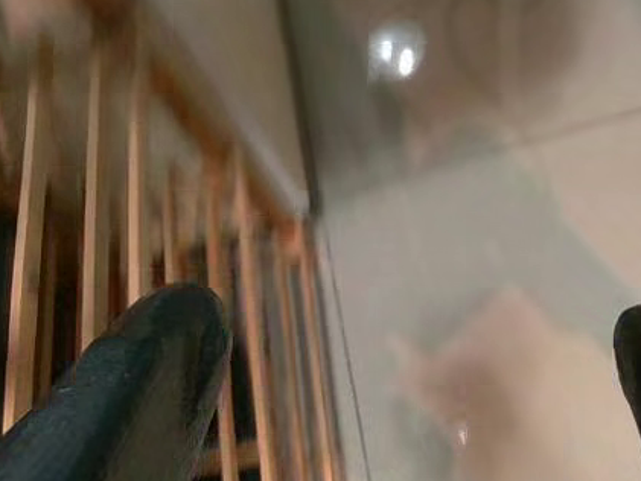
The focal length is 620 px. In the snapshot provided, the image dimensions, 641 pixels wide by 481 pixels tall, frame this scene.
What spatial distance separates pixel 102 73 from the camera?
44.2 centimetres

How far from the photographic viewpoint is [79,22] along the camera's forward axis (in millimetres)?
435

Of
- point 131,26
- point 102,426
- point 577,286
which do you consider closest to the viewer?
point 102,426

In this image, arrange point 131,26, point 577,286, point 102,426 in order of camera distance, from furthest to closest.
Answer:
point 577,286, point 131,26, point 102,426

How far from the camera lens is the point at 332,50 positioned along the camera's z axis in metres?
0.908

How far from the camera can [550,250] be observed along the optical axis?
0.732m

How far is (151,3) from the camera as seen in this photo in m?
0.436

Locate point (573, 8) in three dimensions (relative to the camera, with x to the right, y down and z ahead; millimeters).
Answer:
(348, -320, 836)

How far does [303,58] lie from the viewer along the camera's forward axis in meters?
0.916

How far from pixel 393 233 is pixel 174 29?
413 millimetres

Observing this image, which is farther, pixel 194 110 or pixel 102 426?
pixel 194 110

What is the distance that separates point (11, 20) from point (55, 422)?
0.437 m

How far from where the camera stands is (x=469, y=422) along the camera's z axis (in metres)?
0.684

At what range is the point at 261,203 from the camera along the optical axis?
688 mm

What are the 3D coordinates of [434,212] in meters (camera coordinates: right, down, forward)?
(0.147, -0.036, 0.791)

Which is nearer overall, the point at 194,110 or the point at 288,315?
the point at 194,110

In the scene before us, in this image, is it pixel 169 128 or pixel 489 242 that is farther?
pixel 489 242

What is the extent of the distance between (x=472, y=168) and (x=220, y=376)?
0.743m

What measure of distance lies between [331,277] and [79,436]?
72.2 cm

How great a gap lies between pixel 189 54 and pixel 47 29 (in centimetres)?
9.6

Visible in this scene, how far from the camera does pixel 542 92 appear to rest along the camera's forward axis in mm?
812

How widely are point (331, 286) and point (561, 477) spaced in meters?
0.342

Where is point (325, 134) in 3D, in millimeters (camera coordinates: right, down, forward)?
(8, -146, 868)
